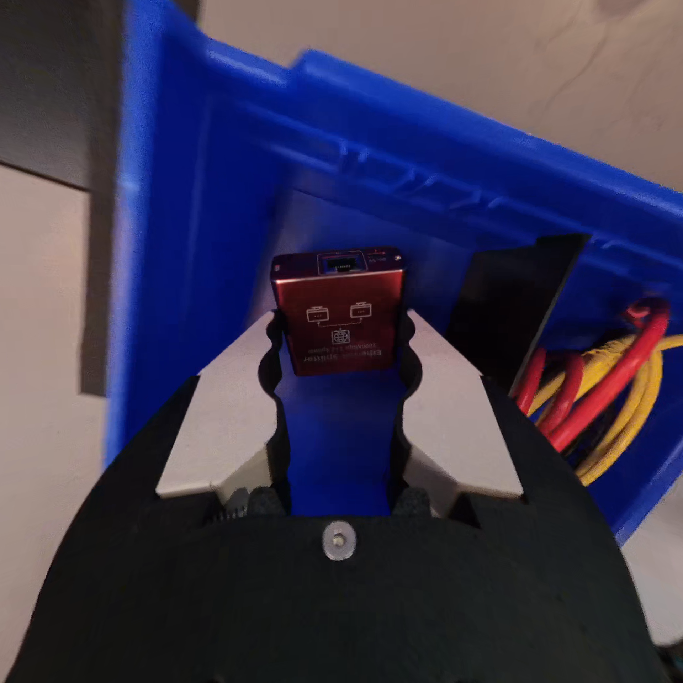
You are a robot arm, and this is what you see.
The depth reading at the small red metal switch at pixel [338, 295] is 5.0 in.
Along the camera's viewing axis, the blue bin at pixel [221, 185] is 4.1 in out.
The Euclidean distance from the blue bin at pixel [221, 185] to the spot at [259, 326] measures 2.1 in.
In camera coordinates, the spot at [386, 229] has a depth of 6.7 in.
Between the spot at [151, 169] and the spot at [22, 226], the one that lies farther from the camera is the spot at [22, 226].
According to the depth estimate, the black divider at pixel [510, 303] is 5.2 in from the camera.
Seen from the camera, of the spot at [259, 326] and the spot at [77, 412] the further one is the spot at [77, 412].
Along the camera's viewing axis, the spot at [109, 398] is 3.4 in out.
